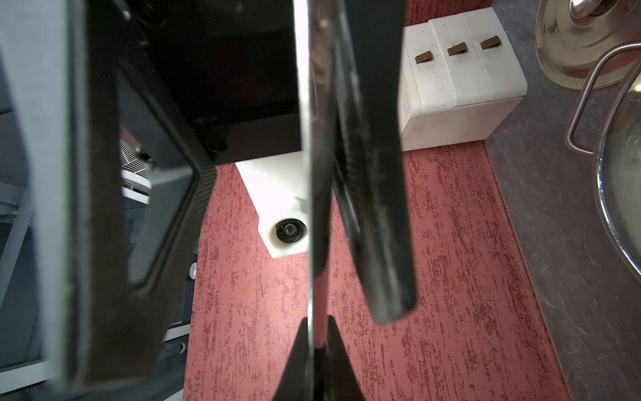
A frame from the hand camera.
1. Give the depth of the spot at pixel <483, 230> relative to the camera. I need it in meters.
Around 0.631 meters.
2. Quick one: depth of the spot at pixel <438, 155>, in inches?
The spot at pixel <438, 155> sits about 28.3 inches away.
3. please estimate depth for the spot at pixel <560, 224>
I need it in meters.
About 0.458 meters from the camera.
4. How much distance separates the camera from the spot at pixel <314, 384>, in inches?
It's about 2.8 inches away.
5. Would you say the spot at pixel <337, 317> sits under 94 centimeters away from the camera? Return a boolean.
True
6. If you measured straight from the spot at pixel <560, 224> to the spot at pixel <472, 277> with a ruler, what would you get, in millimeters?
Best guess: 221 millimeters.
